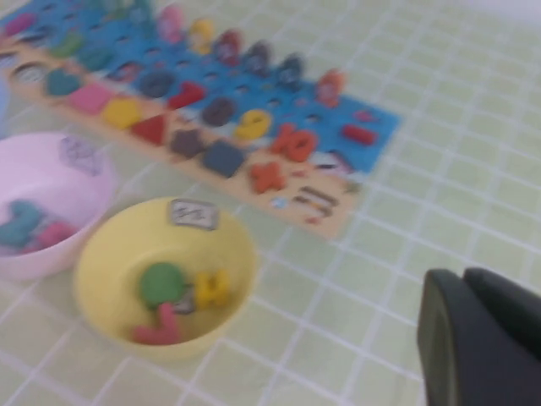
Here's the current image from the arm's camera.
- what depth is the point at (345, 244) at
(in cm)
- 42 centimetres.
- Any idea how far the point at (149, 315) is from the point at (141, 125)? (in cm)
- 19 centimetres.
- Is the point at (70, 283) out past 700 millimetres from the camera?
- No.
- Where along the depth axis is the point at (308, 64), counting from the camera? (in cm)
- 57 centimetres.
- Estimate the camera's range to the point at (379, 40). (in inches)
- 24 inches.
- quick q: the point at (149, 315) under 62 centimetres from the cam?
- Yes.
